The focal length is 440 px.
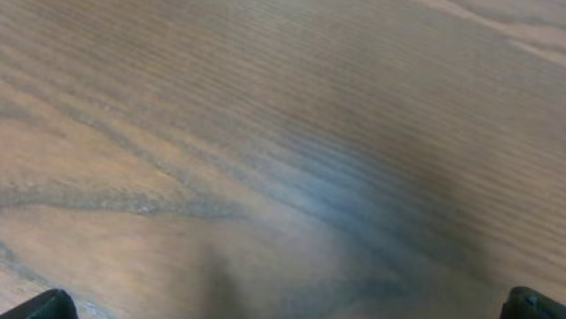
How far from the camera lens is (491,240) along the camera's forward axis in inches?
8.23

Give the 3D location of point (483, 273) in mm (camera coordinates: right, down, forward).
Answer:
(93, 53, 200)

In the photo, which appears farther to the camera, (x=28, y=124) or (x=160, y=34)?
(x=160, y=34)

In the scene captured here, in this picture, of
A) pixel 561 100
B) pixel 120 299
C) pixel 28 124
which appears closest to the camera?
pixel 120 299

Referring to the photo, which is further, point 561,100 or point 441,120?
point 561,100

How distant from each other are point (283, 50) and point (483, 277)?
153mm

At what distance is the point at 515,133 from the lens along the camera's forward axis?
24.3 cm

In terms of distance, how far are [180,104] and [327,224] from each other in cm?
9.1

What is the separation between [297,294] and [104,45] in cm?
15.6

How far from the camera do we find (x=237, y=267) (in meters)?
0.182

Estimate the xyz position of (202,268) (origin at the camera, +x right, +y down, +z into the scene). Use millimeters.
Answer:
(-33, 45, 179)

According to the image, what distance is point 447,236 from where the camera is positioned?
206mm

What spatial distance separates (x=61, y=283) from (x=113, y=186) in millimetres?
44

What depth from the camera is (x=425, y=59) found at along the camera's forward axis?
0.844ft

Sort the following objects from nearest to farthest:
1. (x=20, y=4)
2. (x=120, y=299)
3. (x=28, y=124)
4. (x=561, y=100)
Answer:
1. (x=120, y=299)
2. (x=28, y=124)
3. (x=20, y=4)
4. (x=561, y=100)

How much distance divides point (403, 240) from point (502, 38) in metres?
0.162

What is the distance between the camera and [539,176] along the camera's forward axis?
23.2 centimetres

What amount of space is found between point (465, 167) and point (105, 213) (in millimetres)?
176

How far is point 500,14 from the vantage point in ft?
0.950

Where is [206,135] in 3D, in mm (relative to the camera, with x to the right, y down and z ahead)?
(-37, -11, 209)

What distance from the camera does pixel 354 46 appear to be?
0.828ft

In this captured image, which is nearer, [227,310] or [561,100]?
[227,310]

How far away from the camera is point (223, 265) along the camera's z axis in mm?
182
